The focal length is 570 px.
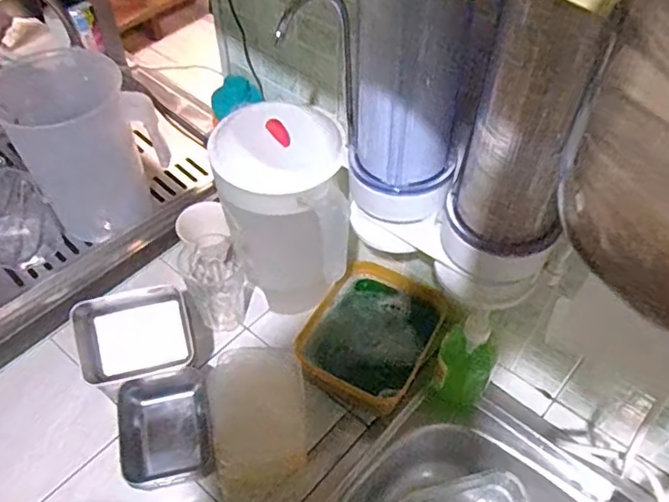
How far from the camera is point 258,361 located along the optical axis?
0.755 meters

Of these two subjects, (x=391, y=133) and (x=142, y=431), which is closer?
(x=391, y=133)

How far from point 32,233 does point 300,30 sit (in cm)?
58.6

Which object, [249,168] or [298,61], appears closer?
[249,168]

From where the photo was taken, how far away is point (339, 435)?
0.735 m

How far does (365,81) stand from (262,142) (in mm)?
199

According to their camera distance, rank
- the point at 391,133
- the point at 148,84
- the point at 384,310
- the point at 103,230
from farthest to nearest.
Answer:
the point at 148,84, the point at 103,230, the point at 384,310, the point at 391,133

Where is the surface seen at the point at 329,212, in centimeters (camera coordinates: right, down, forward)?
(-0.5, -4.4, 68.2)

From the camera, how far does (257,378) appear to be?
29.40 inches

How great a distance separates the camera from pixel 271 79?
795 millimetres

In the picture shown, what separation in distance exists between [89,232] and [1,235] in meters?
0.136

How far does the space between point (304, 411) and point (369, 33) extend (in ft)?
1.543

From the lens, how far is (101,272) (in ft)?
3.194

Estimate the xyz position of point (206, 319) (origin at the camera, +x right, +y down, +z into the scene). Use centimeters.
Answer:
(-18.2, 9.9, 81.5)

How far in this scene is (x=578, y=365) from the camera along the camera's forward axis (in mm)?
716

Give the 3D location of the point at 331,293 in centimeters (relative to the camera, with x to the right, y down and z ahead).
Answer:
(-0.4, 6.3, 82.0)

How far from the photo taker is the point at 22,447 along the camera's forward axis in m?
0.748

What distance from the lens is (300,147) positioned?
679 mm

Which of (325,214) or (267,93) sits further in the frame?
(267,93)

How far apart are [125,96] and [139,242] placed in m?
0.241

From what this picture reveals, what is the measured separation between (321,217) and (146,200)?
0.520m

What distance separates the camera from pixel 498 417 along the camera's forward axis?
2.454 feet

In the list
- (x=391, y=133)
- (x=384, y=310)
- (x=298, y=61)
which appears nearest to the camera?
(x=391, y=133)
